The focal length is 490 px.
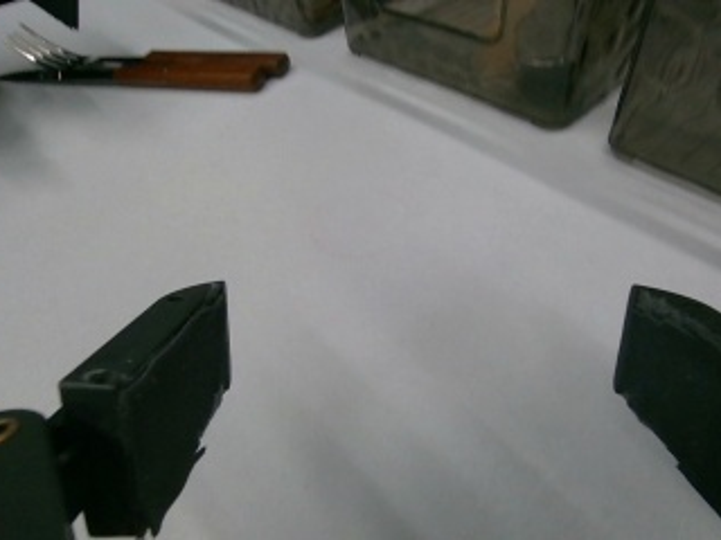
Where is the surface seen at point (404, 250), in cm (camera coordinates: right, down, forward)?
(1.6, -0.7, 17.8)

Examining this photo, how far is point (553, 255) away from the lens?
0.166 m

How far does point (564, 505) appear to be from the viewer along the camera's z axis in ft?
0.374

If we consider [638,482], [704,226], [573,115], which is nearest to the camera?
[638,482]

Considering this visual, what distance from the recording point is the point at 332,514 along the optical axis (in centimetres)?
12.0

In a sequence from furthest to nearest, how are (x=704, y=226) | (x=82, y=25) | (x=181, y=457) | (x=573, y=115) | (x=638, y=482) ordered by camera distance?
(x=82, y=25), (x=573, y=115), (x=704, y=226), (x=638, y=482), (x=181, y=457)

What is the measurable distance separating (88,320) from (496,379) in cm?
14.1

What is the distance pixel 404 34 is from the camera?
0.821ft

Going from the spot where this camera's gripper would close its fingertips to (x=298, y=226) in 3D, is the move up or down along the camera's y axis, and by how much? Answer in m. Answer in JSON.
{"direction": "up", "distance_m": 0.024}

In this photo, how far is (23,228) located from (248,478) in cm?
16.8

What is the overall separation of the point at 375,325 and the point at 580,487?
2.84 inches

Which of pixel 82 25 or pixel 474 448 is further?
pixel 82 25

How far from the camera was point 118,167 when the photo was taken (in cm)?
24.4

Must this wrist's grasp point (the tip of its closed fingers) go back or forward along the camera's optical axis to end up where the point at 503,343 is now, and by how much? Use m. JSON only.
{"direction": "forward", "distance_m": 0.034}

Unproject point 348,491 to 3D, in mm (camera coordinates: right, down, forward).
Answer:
(-3, 56, 124)

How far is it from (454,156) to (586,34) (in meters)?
0.068

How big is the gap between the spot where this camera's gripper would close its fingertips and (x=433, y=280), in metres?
0.056

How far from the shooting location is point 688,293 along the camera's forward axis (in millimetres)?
149

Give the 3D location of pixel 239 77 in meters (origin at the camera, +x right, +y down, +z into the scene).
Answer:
(-0.066, -0.106, 0.272)

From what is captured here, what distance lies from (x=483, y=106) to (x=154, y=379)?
0.211 metres

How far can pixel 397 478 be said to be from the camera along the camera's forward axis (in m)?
0.124

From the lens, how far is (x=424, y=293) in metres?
0.163

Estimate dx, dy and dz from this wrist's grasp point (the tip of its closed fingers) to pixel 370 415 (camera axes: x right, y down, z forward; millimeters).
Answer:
(-9, 34, 25)

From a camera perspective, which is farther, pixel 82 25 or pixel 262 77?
pixel 82 25

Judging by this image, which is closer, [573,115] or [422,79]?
[573,115]

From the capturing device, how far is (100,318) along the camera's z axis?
0.176 metres
